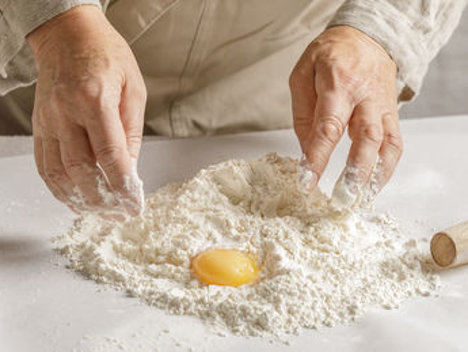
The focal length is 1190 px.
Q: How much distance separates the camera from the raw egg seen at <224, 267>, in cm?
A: 89.8 cm
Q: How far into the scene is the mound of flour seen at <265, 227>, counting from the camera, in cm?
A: 94.8 cm
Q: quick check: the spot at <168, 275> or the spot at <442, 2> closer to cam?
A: the spot at <168, 275>
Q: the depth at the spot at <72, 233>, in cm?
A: 98.4 cm
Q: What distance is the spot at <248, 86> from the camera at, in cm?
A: 129.0 cm
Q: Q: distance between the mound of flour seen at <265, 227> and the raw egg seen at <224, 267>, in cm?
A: 6.4 cm
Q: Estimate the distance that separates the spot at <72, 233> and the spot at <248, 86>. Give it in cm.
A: 36.4 cm
